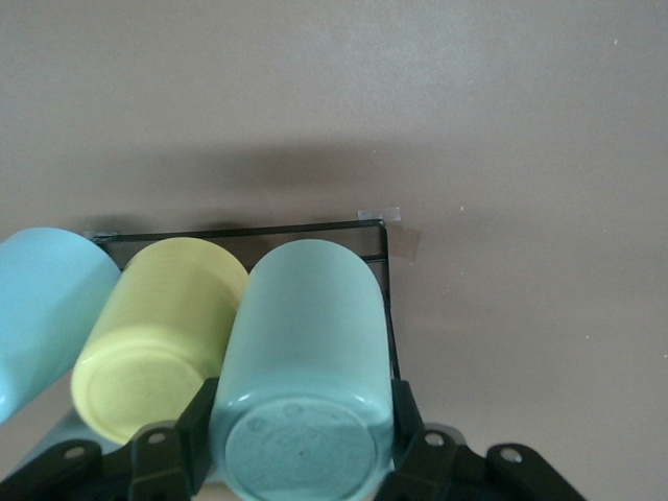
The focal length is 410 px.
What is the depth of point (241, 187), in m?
0.284
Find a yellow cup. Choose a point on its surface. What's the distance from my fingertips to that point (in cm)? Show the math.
Where the fingertips would meet: pixel (310, 399), depth ≈ 16.4 cm
Yellow cup: pixel (157, 334), depth ≈ 15.1 cm
Forward = object depth - fingertip depth = 15.1 - 16.4 = -1.3 cm
Right of the fingertips ≈ -5.7 cm
Down from the fingertips ≈ -2.9 cm
Distance = √(forward² + right² + down²) = √((-1.3)² + (-5.7)² + (-2.9)²) = 6.5 cm
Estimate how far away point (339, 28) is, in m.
0.248
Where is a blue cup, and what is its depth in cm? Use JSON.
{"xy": [42, 303], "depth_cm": 17.1}
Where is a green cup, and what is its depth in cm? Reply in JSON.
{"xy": [303, 344], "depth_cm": 12.8}
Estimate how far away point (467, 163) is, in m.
0.274
